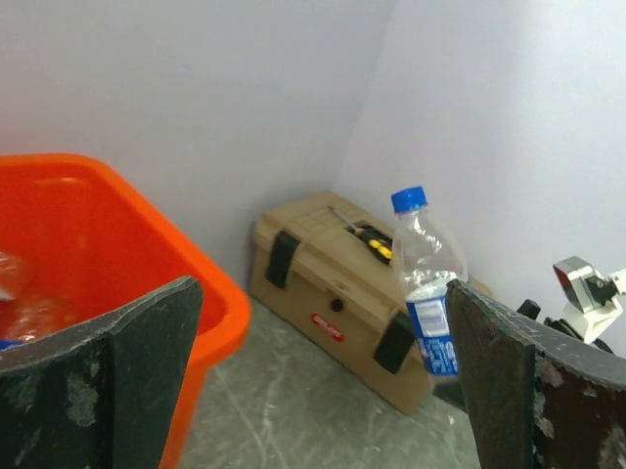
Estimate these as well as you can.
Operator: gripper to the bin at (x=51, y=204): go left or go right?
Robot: left
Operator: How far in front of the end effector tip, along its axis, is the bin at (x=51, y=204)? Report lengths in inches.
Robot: 8.6
